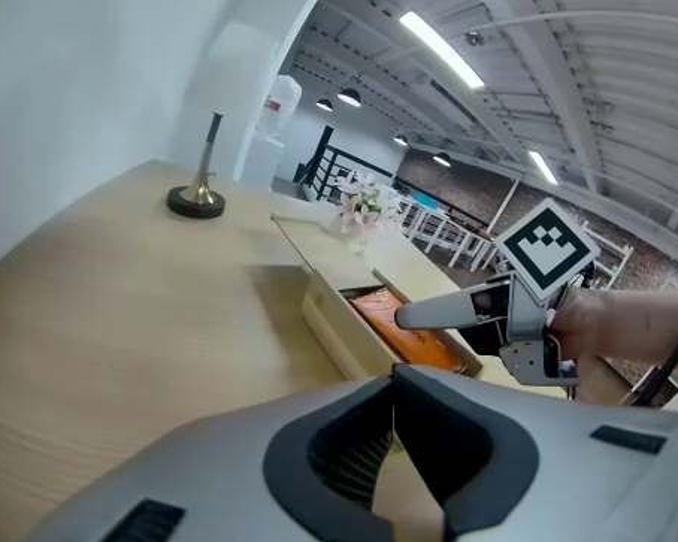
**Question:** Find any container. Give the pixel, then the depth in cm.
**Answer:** column 336, row 314, 26.6 cm

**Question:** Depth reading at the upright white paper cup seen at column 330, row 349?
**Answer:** not visible

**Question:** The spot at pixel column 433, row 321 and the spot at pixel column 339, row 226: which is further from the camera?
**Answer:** the spot at pixel column 339, row 226

